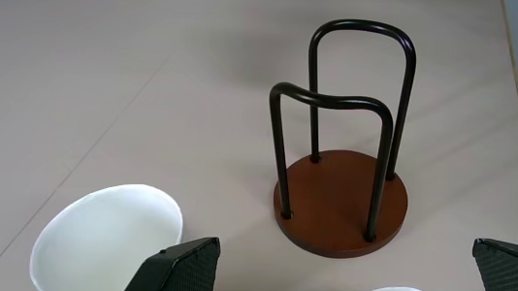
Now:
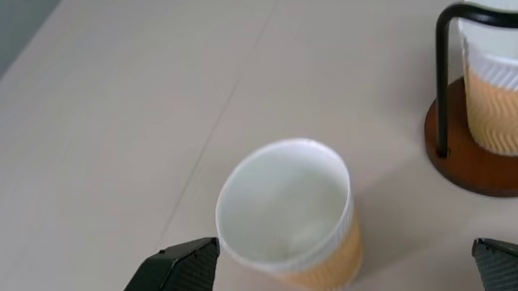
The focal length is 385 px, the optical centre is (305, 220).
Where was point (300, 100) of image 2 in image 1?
[160, 159]
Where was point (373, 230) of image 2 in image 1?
[217, 285]
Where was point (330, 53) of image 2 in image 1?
[196, 121]
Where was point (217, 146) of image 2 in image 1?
[64, 195]
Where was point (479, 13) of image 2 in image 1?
[299, 93]
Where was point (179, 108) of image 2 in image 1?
[27, 153]
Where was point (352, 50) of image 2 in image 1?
[217, 121]
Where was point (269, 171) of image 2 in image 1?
[105, 214]
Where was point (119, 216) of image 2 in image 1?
out of view
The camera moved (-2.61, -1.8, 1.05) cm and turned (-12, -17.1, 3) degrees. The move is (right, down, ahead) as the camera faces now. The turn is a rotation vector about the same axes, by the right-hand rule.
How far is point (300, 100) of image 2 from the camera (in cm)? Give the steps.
Match in image 1: (160, 159)
Lens distortion: small
Corrected for the turn = (160, 159) rotated by (12, 17.1, -3) degrees = (272, 84)
Disparity in x = 272 - 300 = -28 px
Pixels from centre = 272 - 305 = -33 px
Depth = (focal length * move right - pixels from centre * move ahead) / disparity = (385 * (-2.61) - (-33) * 1.05) / (-28) = (-1004.85 - (-34.65)) / (-28) = -970.2 / (-28) = 34.6 cm
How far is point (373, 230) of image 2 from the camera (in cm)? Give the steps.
Match in image 1: (217, 285)
Lens distortion: small
Corrected for the turn = (217, 285) rotated by (12, 17.1, -3) degrees = (335, 204)
Disparity in x = 335 - 373 = -38 px
Pixels from centre = 335 - 305 = 30 px
Depth = (focal length * move right - pixels from centre * move ahead) / disparity = (385 * (-2.61) - 30 * 1.05) / (-38) = (-1004.85 - 31.5) / (-38) = -1036.35 / (-38) = 27.3 cm
